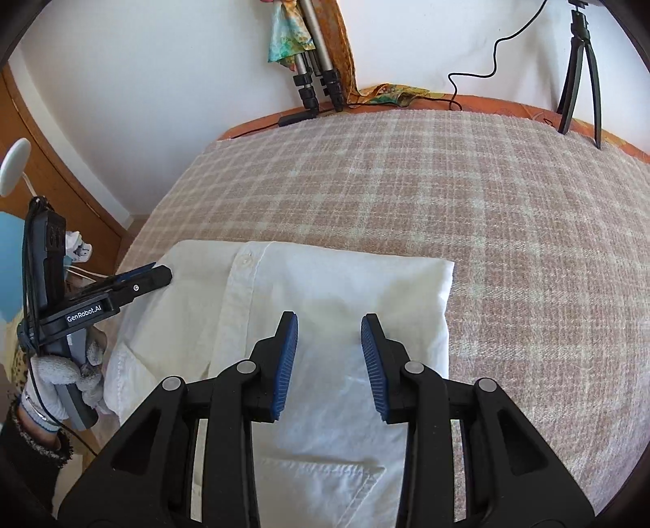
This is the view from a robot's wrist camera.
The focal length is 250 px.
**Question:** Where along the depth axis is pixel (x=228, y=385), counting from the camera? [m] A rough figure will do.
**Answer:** I'd say 0.07 m.

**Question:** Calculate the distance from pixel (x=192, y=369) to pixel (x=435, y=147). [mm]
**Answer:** I get 312 mm.

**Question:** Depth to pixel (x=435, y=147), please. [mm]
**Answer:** Around 236 mm.

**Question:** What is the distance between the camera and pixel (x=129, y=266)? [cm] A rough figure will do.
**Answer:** It's 28 cm away.

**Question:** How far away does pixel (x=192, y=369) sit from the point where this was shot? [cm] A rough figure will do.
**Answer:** It's 16 cm away.

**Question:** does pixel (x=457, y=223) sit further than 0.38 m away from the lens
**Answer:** No.

